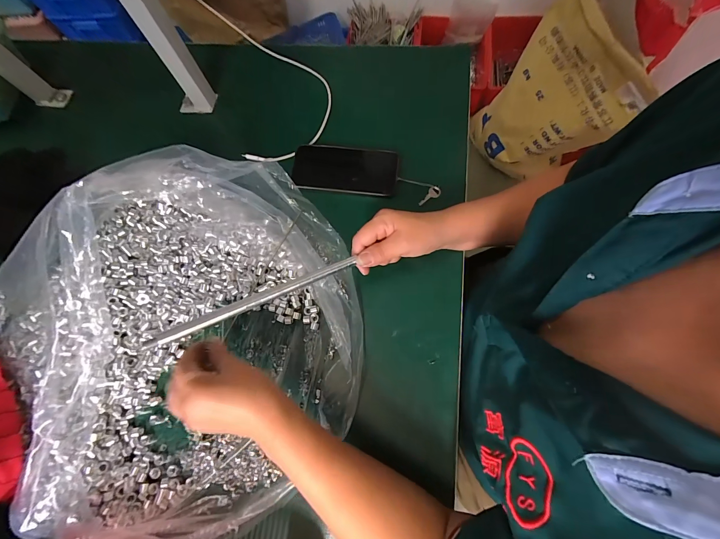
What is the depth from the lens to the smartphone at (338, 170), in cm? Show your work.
Edges: (293, 164), (397, 174)
Actual span parallel to the image plane ≈ 15.9 cm
Span in pixels = √((397 − 293)² + (174 − 164)²) = 104 px
Focal length ≈ 310 px
Distance = focal length × actual span ÷ span in pixels = 310 × 15.9 ÷ 104 = 47.4 cm
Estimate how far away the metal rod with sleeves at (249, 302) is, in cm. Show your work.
Edges: (142, 347), (357, 259)
Actual span parallel to the image plane ≈ 23.0 cm
Span in pixels = √((357 − 142)² + (347 − 259)²) = 232 px
Distance = focal length × actual span ÷ span in pixels = 310 × 23.0 ÷ 232 = 30.7 cm
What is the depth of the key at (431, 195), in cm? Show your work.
Edges: (434, 185), (420, 206)
Actual span parallel to the image plane ≈ 3.6 cm
Span in pixels = √((434 − 420)² + (206 − 185)²) = 25 px
Distance = focal length × actual span ÷ span in pixels = 310 × 3.6 ÷ 25 = 44.6 cm
